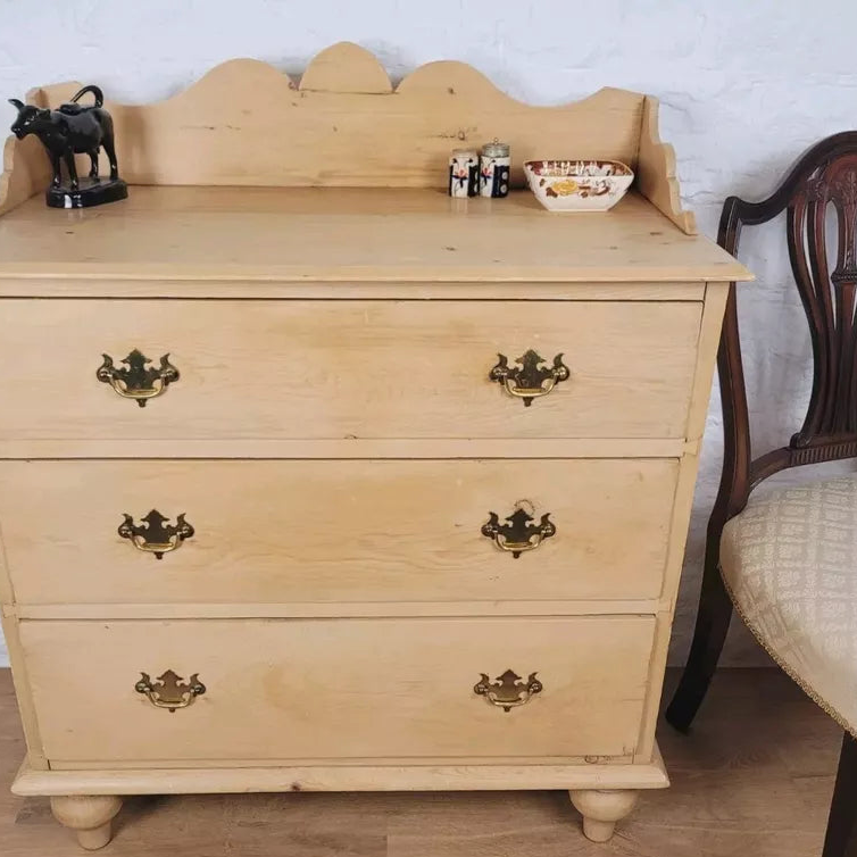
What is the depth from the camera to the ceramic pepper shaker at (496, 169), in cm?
164.0
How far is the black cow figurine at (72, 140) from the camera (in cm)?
152.0
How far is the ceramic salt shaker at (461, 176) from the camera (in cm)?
163.7
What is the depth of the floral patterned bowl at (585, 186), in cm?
155.4
